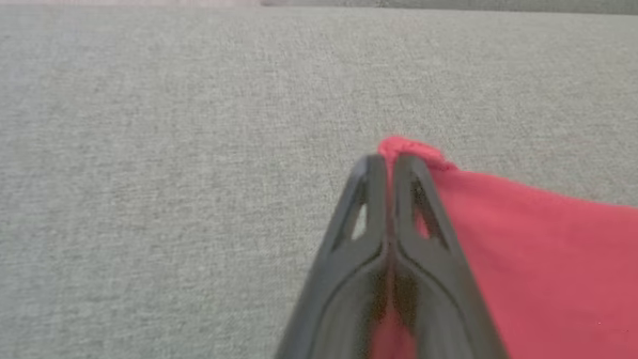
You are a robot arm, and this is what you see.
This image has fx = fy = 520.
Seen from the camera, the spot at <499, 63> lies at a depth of 0.254m.
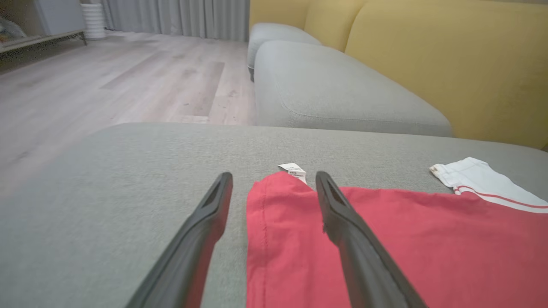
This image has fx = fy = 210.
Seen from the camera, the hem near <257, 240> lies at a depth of 0.176m.
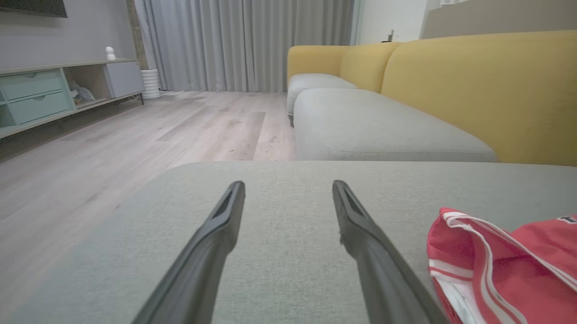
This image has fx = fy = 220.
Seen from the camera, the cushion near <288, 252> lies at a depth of 0.235m.
